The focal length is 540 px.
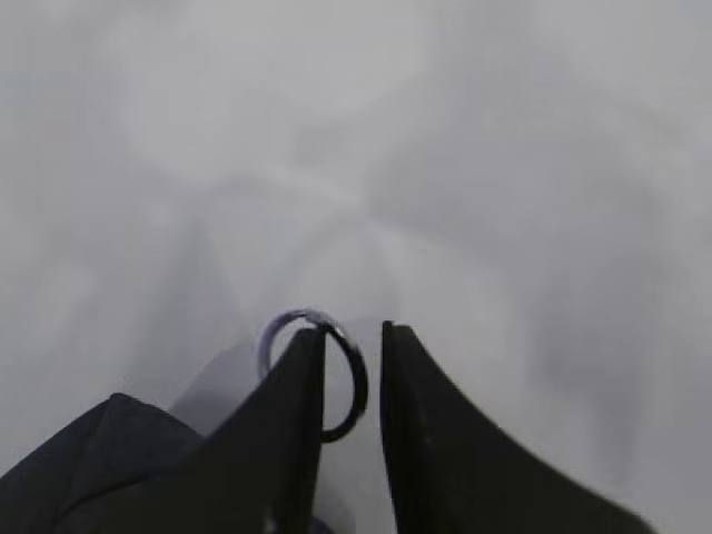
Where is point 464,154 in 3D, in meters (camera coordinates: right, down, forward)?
(0.055, -0.048, 0.283)

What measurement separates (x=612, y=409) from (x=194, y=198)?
23.2 centimetres

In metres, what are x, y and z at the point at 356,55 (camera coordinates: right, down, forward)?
(-0.001, -0.111, 0.318)

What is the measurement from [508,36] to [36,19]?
1.044ft

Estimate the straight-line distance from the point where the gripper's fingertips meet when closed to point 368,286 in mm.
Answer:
147

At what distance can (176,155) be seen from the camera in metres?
0.318

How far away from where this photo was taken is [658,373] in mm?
232

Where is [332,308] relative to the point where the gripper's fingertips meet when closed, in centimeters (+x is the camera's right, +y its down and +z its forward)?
(-1.2, 0.5, 14.6)

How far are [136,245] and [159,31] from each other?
14.8 centimetres

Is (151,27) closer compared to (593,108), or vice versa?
(593,108)

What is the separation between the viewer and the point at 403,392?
8.9 centimetres

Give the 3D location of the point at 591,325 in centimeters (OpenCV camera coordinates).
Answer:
(10.3, 3.5, 24.3)

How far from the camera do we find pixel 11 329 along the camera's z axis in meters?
0.296

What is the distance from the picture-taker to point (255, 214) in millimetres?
294

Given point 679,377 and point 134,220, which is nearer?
point 679,377

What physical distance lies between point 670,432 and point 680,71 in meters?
0.174

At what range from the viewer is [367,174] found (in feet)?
0.951

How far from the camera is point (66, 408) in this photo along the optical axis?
10.82 inches

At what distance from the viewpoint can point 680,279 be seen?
0.794ft

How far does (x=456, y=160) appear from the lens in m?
0.282

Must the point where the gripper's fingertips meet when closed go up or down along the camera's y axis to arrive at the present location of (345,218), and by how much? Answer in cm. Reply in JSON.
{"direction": "up", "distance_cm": 4.0}

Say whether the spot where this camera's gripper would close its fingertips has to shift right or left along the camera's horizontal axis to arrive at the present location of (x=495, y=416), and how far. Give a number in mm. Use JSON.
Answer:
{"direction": "right", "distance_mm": 61}

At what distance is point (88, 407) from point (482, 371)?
0.193 meters

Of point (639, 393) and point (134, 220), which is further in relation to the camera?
point (134, 220)

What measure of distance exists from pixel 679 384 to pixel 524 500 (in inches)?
8.10
